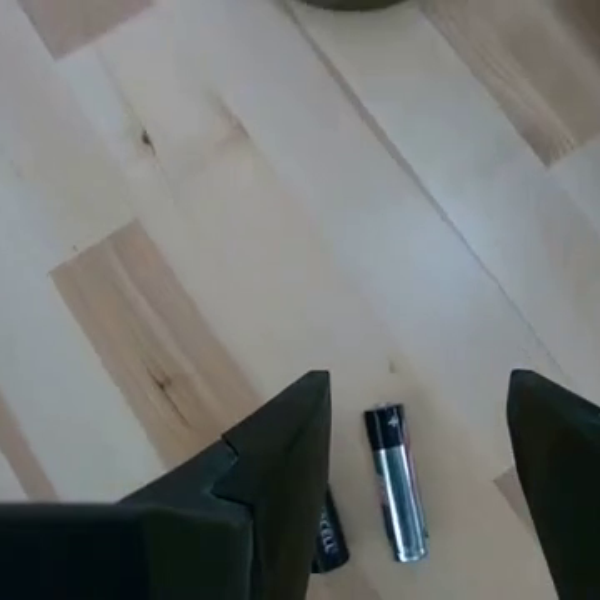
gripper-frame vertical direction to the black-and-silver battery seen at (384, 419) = down
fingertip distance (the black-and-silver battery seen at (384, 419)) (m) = 0.07
